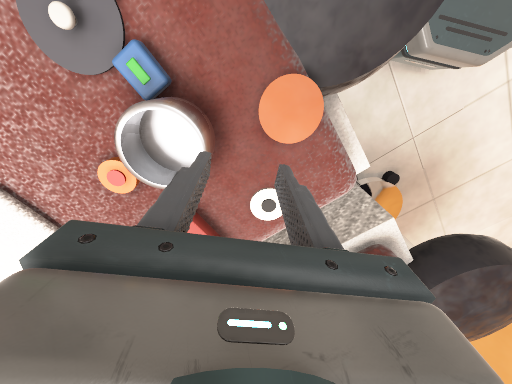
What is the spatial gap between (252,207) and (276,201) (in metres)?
0.047

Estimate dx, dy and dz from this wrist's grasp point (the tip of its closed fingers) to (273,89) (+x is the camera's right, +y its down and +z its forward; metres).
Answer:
(0.037, -0.128, 0.099)

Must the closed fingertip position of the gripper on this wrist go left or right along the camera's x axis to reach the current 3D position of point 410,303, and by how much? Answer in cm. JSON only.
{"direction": "right", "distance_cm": 6.1}

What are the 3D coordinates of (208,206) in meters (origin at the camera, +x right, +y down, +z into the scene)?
(-0.090, 0.028, 0.397)

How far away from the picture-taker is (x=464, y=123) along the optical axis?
1.063 meters

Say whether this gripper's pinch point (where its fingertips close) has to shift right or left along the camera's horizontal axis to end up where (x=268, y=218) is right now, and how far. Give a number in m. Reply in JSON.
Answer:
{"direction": "right", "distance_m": 0.036}

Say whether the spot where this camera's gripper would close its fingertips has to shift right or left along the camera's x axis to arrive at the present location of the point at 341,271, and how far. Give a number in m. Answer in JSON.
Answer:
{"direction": "right", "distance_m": 0.042}

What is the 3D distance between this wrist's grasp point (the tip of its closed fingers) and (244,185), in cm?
17.4

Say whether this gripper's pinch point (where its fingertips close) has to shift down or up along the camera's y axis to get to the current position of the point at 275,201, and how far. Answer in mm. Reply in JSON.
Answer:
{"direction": "down", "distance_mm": 40}

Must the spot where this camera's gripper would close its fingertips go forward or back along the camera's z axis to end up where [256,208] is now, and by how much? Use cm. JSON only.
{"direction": "forward", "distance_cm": 19.2}

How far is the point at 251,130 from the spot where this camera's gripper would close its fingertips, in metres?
0.150

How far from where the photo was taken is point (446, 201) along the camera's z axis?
1279 millimetres

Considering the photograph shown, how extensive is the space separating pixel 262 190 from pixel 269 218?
0.064 metres

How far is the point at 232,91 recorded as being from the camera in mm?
309

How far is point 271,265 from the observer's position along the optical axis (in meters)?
0.071

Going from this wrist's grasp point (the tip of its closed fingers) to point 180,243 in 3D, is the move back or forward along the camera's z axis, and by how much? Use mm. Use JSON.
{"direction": "back", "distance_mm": 135}

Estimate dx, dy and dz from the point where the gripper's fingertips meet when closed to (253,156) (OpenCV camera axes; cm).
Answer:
(0.7, -3.8, 14.9)

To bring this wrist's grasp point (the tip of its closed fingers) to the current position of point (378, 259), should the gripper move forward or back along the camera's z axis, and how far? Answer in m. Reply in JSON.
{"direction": "back", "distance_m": 0.122}

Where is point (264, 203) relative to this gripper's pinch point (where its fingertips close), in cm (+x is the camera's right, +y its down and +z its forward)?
(2.7, 4.4, 18.4)

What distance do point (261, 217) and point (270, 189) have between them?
0.063m
